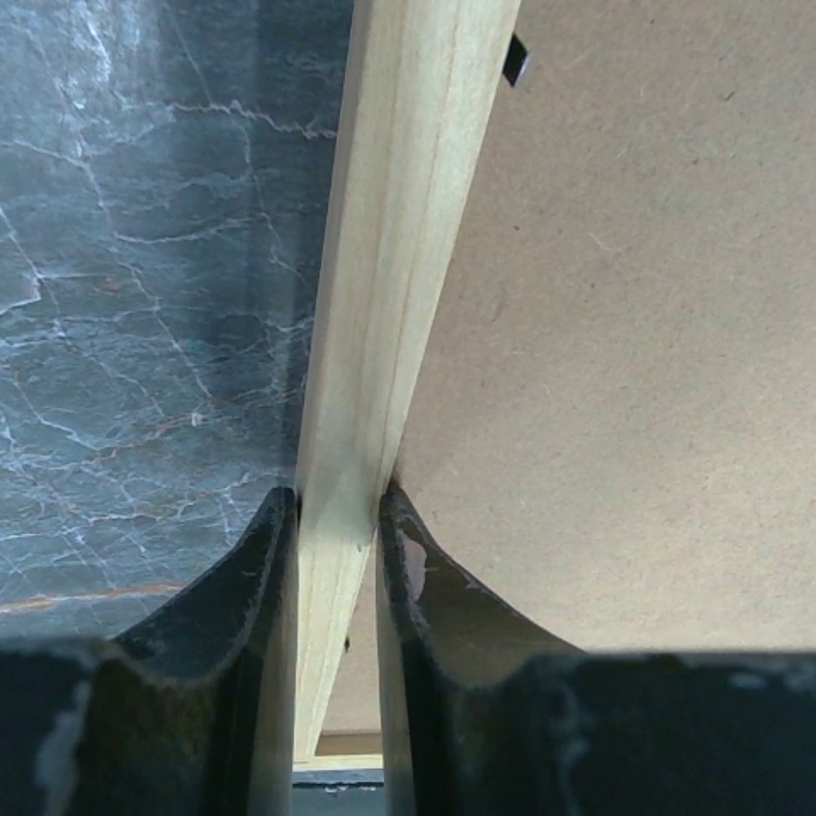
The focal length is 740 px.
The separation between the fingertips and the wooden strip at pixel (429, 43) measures ninety millimetres.
